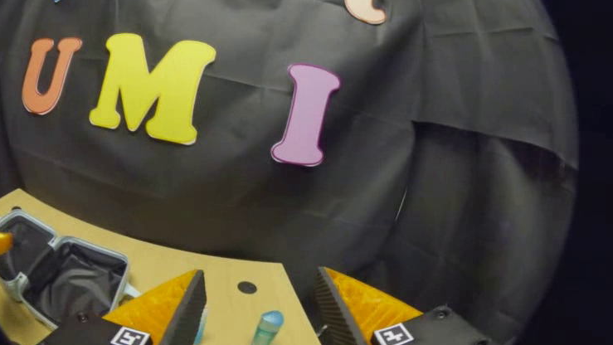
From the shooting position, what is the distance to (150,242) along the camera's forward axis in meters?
0.75

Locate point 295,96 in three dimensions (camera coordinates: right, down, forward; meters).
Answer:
(-0.025, -0.250, 0.766)

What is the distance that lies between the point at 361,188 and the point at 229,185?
1.476ft

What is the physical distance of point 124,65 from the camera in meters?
0.60

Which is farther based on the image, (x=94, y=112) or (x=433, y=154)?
(x=433, y=154)

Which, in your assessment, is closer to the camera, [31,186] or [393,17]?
[31,186]

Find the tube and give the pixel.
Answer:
(201, 327)

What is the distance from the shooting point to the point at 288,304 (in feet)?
2.24

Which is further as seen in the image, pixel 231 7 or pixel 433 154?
pixel 433 154

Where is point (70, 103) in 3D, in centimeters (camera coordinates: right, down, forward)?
(-69.7, -24.9, 56.5)

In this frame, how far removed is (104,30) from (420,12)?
120.0 centimetres

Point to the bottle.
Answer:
(266, 332)

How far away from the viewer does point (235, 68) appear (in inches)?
27.90

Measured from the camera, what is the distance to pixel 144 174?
0.69 meters

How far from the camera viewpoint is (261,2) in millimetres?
686

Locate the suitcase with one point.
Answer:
[86,245]

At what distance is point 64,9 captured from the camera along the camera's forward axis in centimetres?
45.1

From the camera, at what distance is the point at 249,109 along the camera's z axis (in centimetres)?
74.2

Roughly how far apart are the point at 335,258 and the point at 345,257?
0.04m

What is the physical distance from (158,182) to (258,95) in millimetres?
410
